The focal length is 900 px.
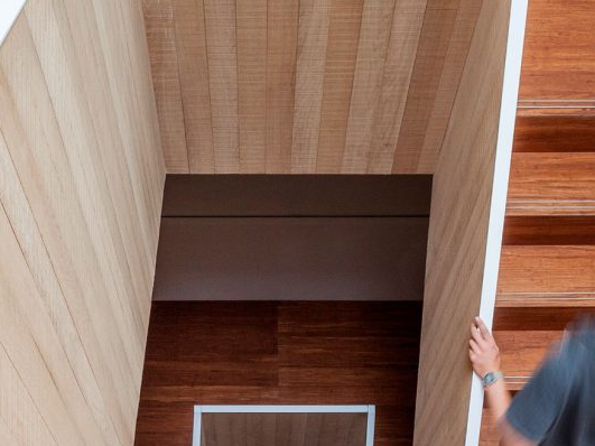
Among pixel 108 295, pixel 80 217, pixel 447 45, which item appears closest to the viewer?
pixel 80 217

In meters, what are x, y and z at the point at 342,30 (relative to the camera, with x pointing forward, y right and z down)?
(3.48, 0.17, -0.74)

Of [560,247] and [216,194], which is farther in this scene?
[216,194]

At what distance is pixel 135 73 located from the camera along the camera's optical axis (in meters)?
3.14

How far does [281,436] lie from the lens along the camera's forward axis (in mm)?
5675

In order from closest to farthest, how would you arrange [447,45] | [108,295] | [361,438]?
[108,295], [447,45], [361,438]

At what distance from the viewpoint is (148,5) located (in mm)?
3317

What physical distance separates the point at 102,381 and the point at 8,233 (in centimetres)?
109

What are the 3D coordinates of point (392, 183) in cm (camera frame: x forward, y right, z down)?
(548, 58, -24)

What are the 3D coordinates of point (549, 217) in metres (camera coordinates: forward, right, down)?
(2.95, 0.83, -0.02)

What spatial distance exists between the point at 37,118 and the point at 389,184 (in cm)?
376

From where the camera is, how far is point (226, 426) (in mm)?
5531

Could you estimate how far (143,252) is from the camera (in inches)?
137

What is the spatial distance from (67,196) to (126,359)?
1084mm

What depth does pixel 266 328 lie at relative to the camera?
567 centimetres

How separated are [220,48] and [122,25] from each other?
70 centimetres

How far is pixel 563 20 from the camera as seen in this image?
10.4 ft

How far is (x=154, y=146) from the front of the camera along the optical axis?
3.66 metres

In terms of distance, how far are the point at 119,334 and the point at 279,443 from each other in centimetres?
306

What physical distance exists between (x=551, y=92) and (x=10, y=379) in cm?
208

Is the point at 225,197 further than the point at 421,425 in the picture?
Yes

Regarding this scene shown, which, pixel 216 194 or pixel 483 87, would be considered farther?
pixel 216 194

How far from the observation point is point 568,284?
2985 mm
